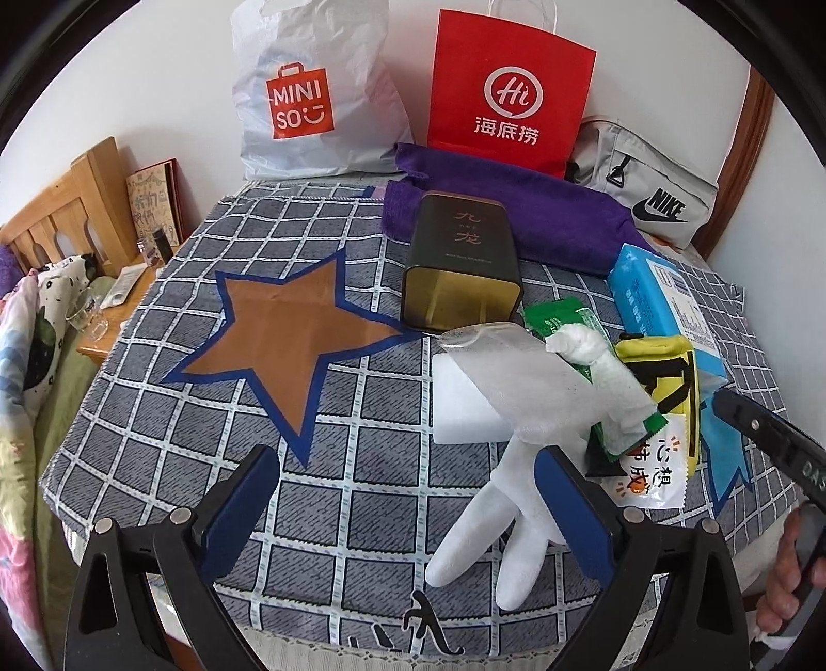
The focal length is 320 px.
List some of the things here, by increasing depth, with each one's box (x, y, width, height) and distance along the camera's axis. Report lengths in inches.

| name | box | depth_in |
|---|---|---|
| yellow pouch | [615, 336, 85, 141] | 6.7 |
| green plastic packet | [523, 297, 144, 165] | 8.4 |
| blue box | [607, 243, 121, 157] | 8.6 |
| purple cloth | [382, 143, 271, 134] | 14.4 |

